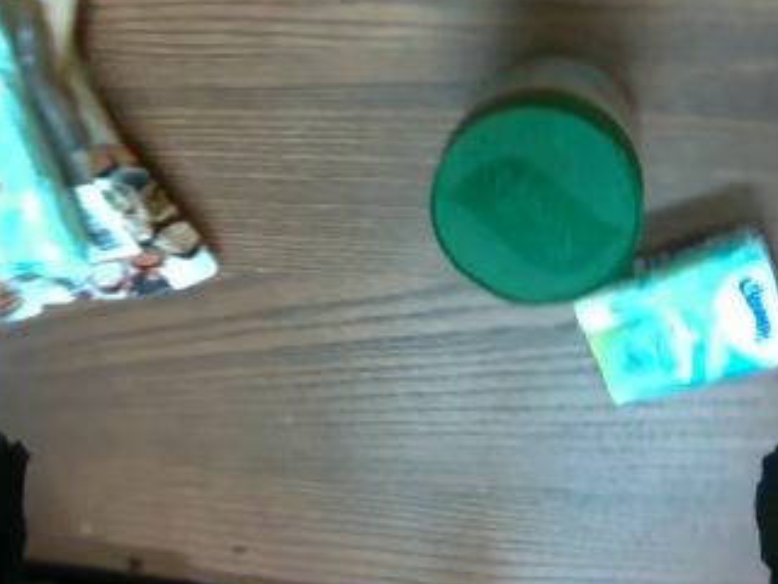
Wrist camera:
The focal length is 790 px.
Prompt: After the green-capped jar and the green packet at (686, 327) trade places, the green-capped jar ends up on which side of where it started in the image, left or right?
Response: right

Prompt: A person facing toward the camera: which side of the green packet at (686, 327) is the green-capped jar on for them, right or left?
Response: right

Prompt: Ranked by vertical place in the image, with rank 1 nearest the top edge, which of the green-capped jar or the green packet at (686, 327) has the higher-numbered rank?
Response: the green packet

